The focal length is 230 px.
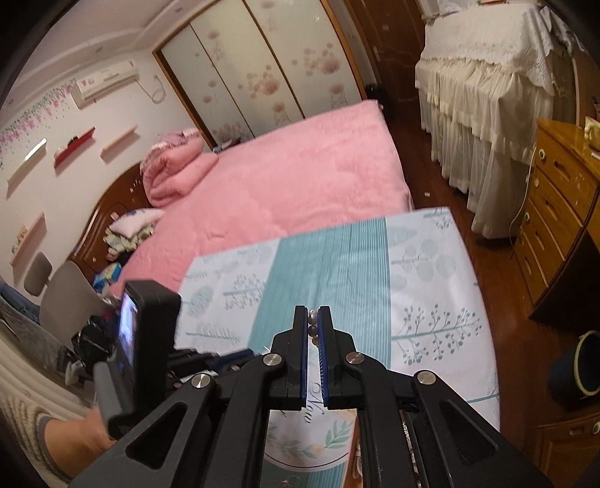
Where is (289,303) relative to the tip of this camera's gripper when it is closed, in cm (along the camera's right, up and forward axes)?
(-3.6, -4.1, 25.9)

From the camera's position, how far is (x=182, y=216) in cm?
131.2

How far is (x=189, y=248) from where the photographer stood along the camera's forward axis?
0.963 m

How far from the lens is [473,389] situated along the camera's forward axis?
7.56 inches

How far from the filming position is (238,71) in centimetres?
189.4

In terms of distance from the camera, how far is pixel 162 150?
4.817ft

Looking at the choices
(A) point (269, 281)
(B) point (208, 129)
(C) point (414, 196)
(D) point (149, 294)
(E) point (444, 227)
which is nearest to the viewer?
(D) point (149, 294)

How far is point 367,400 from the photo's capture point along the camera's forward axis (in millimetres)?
59

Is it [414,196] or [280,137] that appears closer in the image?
[414,196]

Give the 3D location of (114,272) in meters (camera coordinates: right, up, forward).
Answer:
(-1.383, -0.102, 1.196)

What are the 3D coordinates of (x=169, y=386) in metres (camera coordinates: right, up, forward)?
(-0.097, -0.089, 0.119)

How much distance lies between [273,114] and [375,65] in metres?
1.498

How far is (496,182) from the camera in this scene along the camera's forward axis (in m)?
0.709

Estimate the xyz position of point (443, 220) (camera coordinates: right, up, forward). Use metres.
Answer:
(0.248, 0.070, 0.372)

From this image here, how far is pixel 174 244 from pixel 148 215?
743mm

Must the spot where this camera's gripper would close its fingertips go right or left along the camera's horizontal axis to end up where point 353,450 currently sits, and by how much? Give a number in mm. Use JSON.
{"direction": "right", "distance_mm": 45}

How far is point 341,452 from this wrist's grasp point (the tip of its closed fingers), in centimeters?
21.7

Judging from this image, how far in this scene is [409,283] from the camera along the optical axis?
0.325 metres

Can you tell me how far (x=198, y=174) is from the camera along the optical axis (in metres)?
1.722

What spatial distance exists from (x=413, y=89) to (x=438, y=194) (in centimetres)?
210.1

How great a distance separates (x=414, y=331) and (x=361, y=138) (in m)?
1.025

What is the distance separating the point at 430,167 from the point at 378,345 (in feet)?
5.658

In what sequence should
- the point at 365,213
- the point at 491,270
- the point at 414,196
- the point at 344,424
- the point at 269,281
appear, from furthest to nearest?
1. the point at 414,196
2. the point at 491,270
3. the point at 365,213
4. the point at 269,281
5. the point at 344,424

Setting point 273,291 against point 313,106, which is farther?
point 313,106

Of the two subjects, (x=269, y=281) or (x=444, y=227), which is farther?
(x=269, y=281)

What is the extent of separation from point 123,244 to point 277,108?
2.172m

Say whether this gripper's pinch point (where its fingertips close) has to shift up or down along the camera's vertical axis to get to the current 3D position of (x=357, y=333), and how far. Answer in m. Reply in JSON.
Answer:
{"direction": "down", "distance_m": 0.069}
